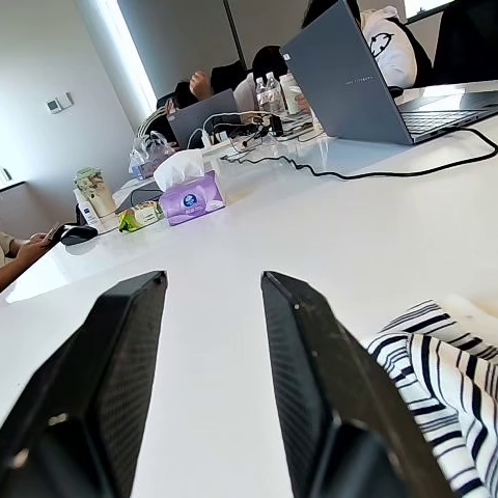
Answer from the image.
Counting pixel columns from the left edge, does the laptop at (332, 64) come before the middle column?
no
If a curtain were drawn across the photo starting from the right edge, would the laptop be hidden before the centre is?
yes
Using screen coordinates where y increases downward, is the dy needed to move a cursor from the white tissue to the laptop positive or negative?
negative
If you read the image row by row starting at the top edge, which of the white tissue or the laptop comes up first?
the laptop
